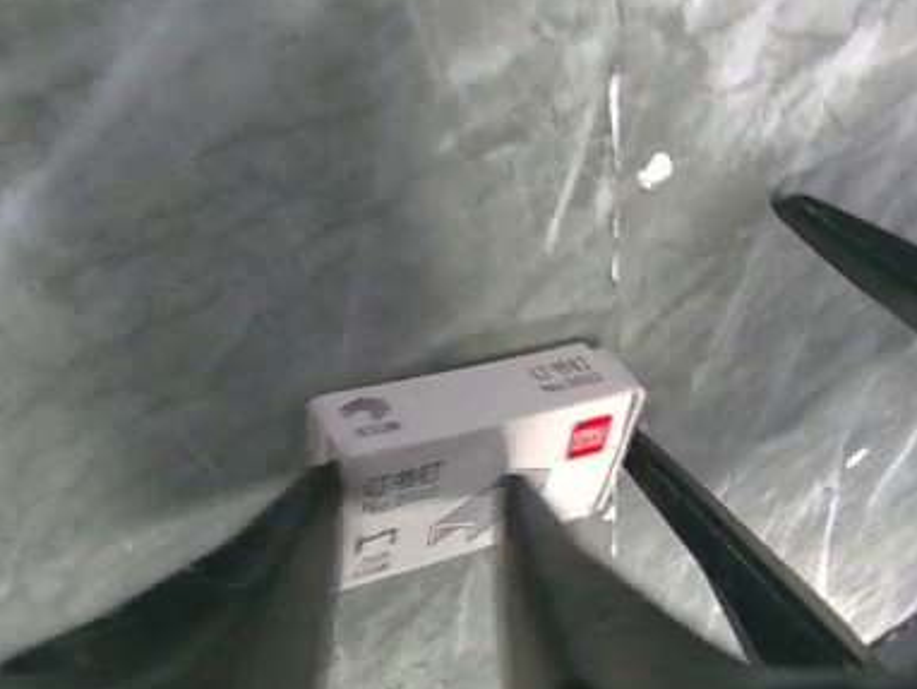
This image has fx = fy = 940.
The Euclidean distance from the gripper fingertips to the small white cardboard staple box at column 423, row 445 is 10 mm.
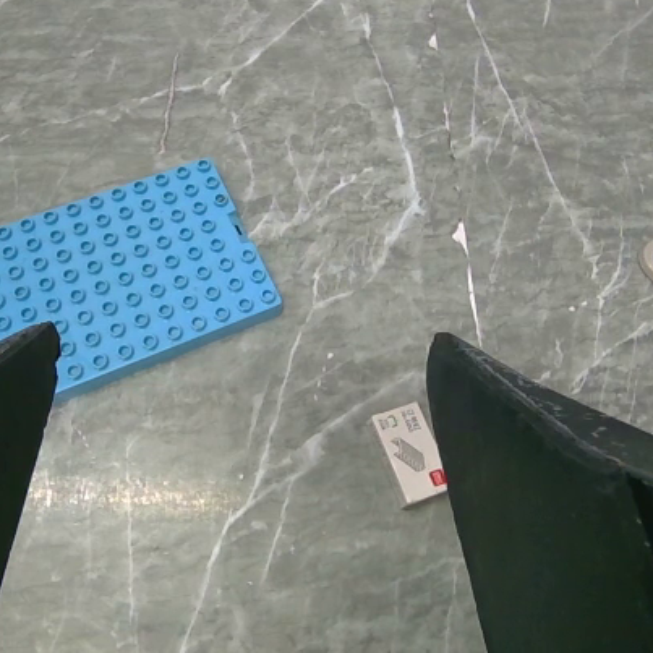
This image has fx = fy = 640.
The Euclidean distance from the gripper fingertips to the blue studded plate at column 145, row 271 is 279 mm.
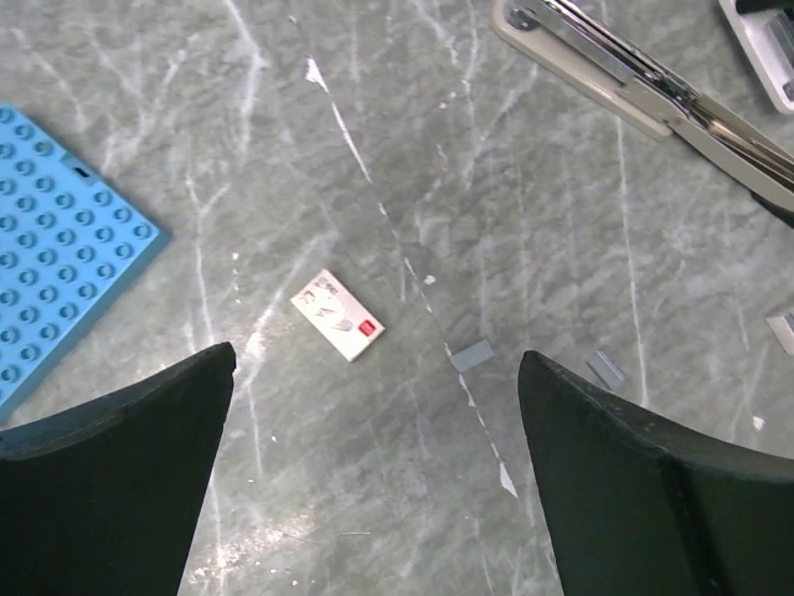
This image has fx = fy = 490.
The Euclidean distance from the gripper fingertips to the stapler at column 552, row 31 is 301 mm.
